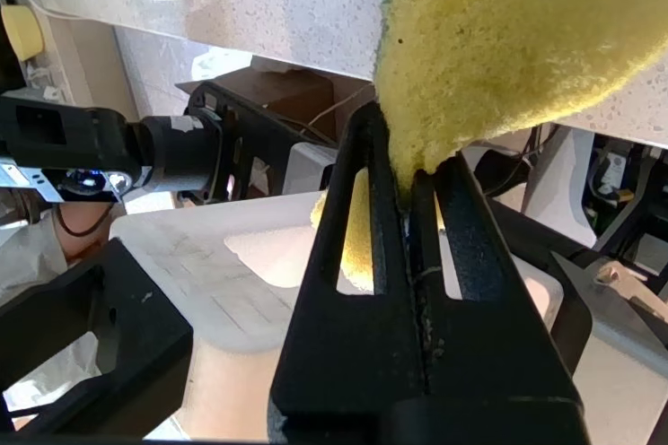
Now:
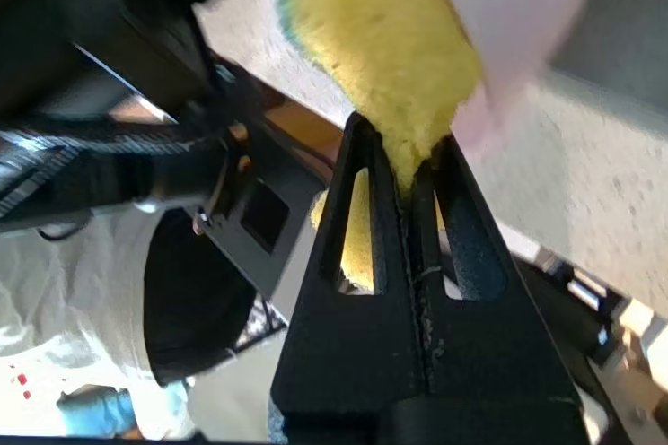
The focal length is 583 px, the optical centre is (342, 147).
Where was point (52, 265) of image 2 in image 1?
hidden
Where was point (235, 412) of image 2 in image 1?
[155, 233]
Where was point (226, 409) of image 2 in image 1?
[147, 230]
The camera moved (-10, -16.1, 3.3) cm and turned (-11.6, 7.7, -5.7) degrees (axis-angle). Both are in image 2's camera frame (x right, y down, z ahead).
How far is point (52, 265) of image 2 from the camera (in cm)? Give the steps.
Match in image 1: hidden, so can't triangulate
Depth by eye ≈ 108.3 cm
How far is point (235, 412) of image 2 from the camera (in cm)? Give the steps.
Match in image 1: (155, 233)
Lens distortion: small
Corrected for the turn = (155, 233) rotated by (11.6, -7.7, 5.7) degrees = (63, 92)
Disparity in y = 92 - 412 = -320 px
Pixels from centre = 92 - 147 = -55 px
Depth = (focal length × move down - pixels from centre × move ahead) / disparity = (583 × (-16.1) - (-55) × 3.3) / (-320) = (-9386.3 - (-181.5)) / (-320) = -9204.8 / (-320) = 28.8 cm
